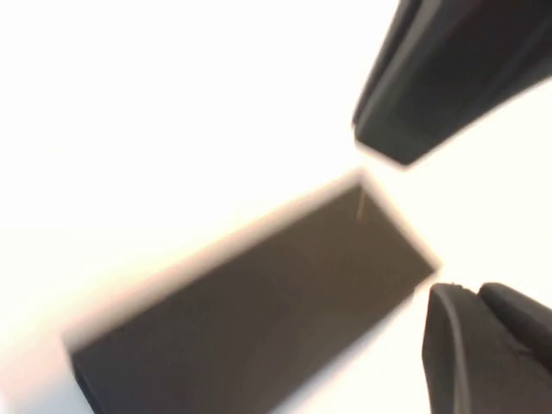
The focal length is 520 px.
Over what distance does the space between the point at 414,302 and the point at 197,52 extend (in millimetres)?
225

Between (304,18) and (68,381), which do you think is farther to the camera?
(304,18)

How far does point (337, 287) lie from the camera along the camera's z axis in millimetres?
291

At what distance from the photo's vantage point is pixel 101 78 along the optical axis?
342mm

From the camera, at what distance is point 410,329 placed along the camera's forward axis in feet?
0.95

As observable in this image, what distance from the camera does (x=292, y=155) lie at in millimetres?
341

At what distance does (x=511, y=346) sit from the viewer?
85 mm

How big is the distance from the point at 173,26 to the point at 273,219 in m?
0.17

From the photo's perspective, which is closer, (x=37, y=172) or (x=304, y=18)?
(x=37, y=172)

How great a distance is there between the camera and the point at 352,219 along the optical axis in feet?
1.05

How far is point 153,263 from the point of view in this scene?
0.28m

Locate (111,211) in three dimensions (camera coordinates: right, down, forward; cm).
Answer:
(-9.2, -0.1, 29.8)

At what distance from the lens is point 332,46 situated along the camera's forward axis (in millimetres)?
409

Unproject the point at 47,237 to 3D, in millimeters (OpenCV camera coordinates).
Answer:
(-121, 13, 283)

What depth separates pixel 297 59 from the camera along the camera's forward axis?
394 mm

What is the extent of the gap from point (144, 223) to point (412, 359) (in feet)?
0.54

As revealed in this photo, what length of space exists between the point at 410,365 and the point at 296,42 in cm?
25.4

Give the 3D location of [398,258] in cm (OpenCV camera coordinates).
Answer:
(7.4, 2.6, 31.0)

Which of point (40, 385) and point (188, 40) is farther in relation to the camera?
point (188, 40)

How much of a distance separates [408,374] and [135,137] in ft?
0.69

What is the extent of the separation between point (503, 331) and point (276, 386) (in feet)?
0.59
